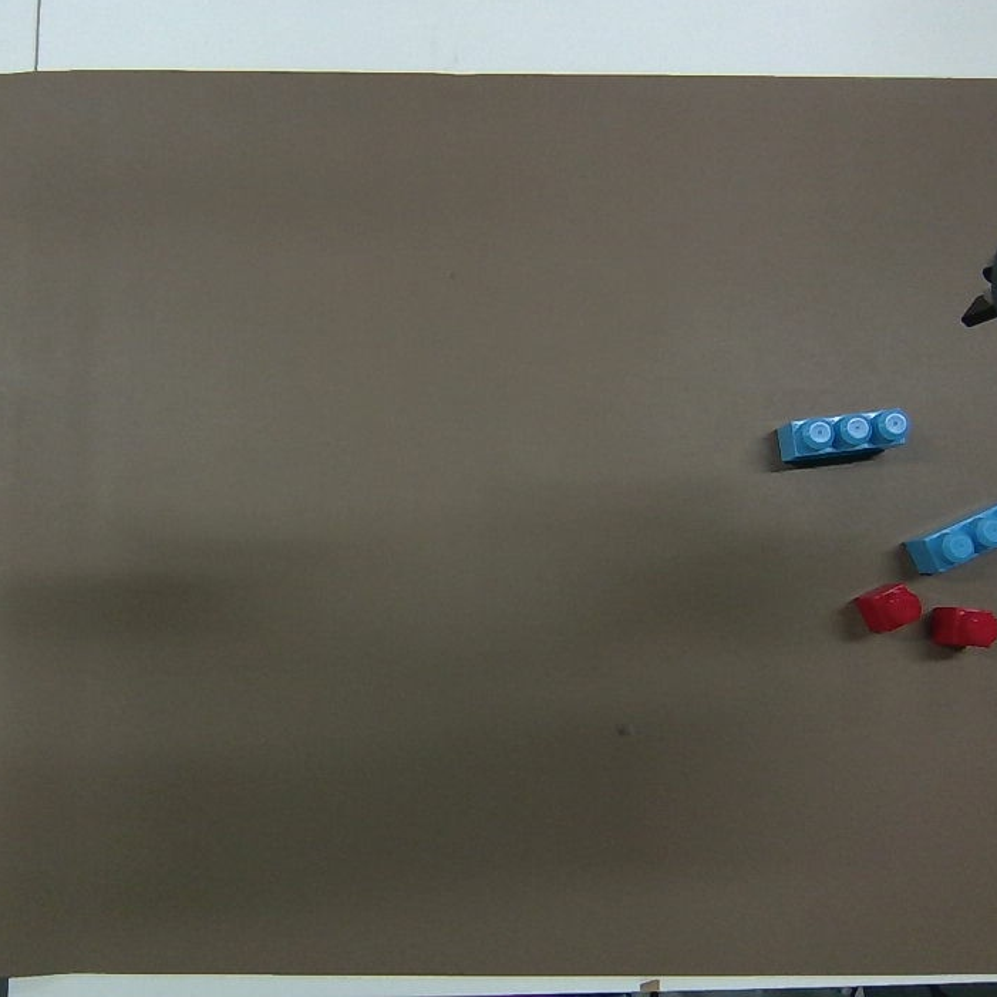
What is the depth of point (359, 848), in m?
0.821
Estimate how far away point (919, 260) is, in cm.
88.1
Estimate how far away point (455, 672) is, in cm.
84.0
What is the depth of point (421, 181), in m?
0.889
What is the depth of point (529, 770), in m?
0.828
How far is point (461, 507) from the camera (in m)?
0.854
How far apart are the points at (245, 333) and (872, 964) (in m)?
0.761
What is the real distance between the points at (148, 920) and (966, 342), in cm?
87.1
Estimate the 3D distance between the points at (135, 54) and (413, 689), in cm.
63.4
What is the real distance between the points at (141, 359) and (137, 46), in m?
0.296
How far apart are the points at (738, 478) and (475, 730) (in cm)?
31.9
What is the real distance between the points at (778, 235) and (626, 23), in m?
0.245
